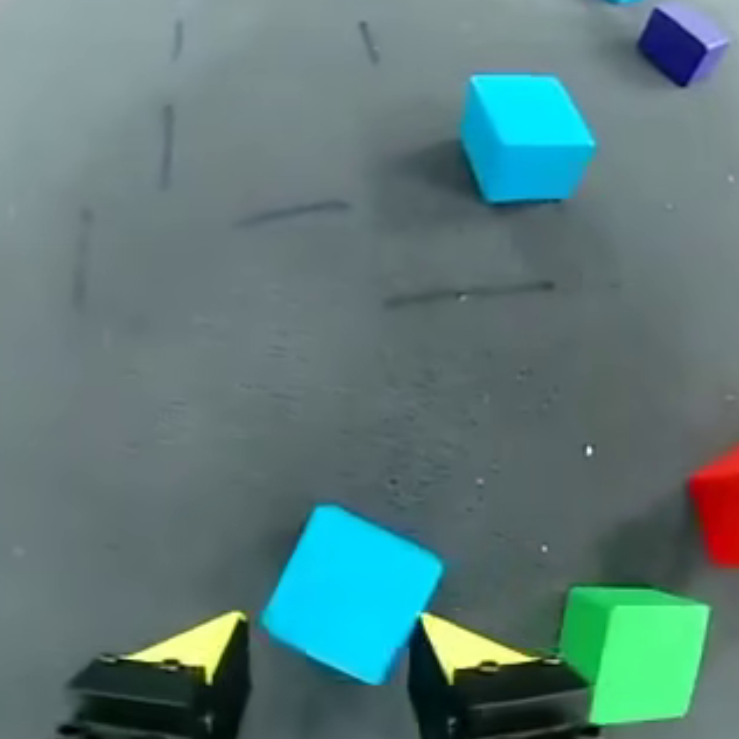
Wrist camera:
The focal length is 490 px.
Q: 0.74 inches of clearance, enough for the blue cube at (356, 585)?
A: no
Q: How far away from the viewer does the green cube at (637, 639) sit?
A: about 3.5 inches
